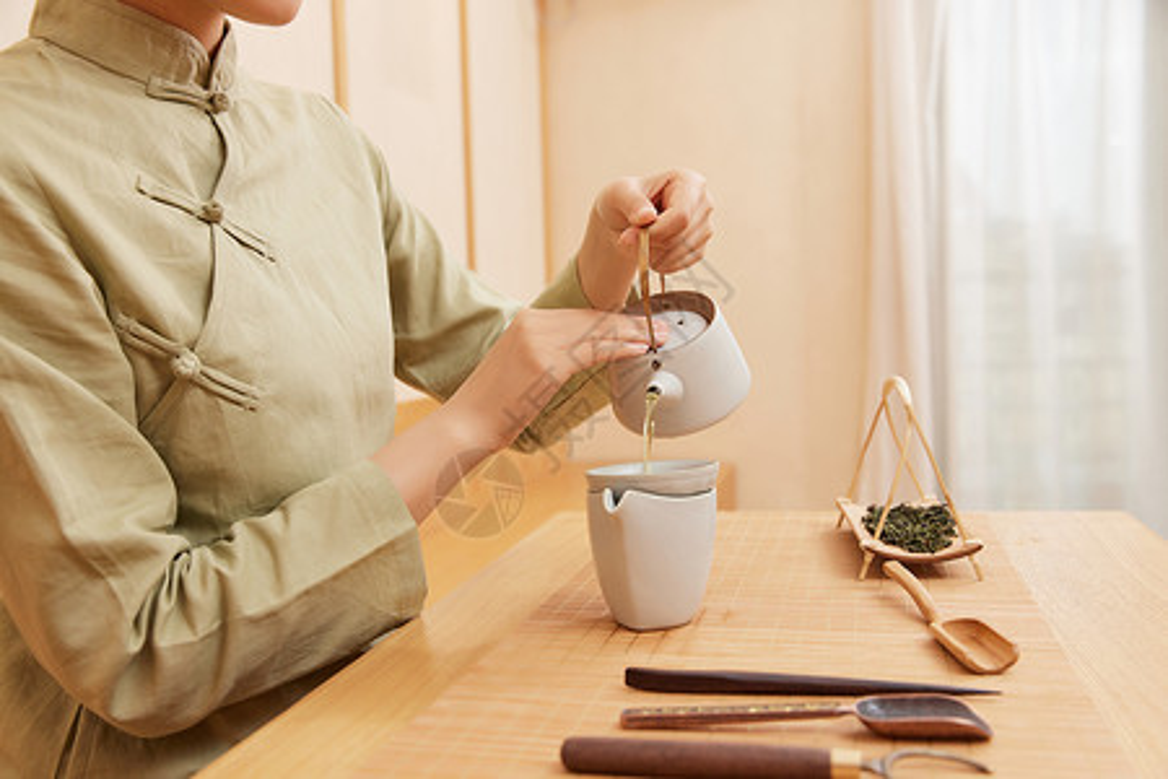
How wide is the white ceramic teapot, so I know how far to open the claw in millimetres? Use a full sentence. Answer: From the image, the width of the white ceramic teapot is estimated at 87mm.
Work out whether the wooden tea scoop @ <865, 712> or the white teacup is the more distant one. Use a full sentence. Answer: Given the wooden tea scoop @ <865, 712> and the white teacup, the farther one from the lens is the white teacup.
I'd like to know the width of the white teacup. I need it in millimetres. Use a full sentence. Answer: In reality, the white teacup is 68mm wide.
